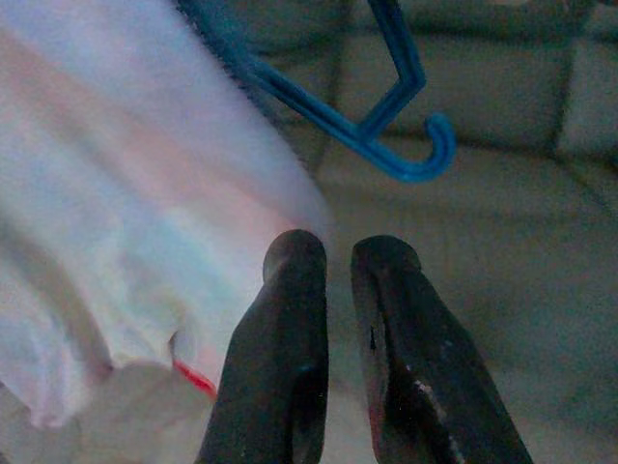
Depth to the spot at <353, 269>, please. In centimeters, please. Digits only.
9.4
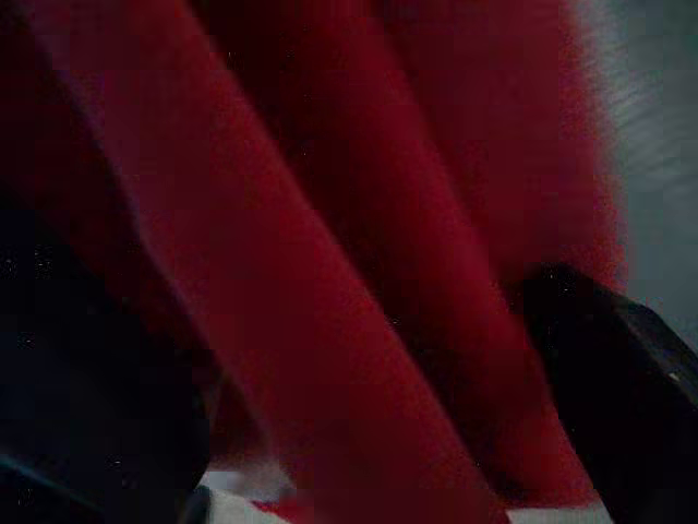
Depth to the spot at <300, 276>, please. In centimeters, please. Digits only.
5.7
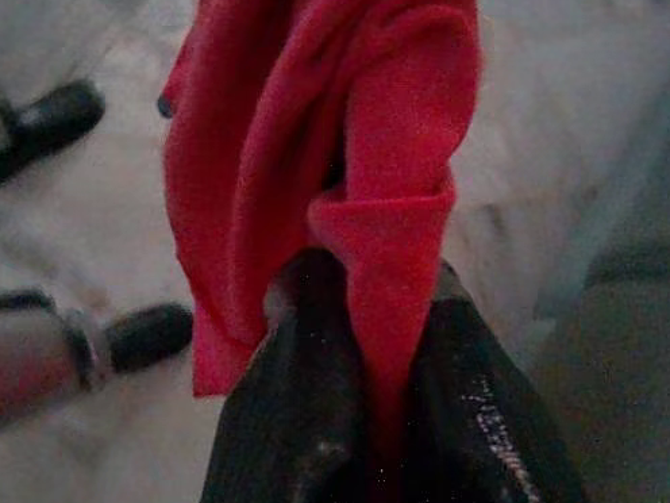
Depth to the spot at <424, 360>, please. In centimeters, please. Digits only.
6.3
